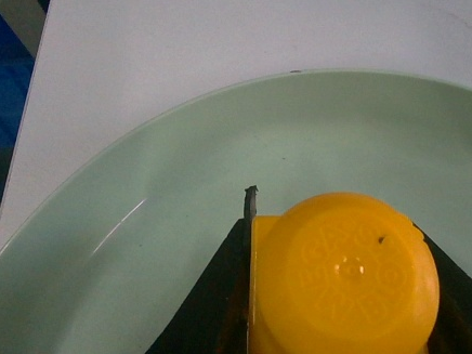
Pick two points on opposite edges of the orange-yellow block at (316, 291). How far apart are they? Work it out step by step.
Physical size ≈ 3.0 cm
Edge pixels: (250, 291), (438, 291)
Size in the image = 438 - 250 = 188 px
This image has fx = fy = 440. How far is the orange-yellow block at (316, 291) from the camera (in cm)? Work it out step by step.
Distance = focal length * physical size / size in the image = 440 * 3.0 / 188 = 7.0 cm
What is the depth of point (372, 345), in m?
0.063
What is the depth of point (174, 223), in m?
0.123
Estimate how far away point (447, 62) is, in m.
0.161
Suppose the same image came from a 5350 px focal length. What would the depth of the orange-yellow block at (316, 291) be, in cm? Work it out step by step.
Distance = focal length * physical size / size in the image = 5350 * 3.0 / 188 = 85.4 cm
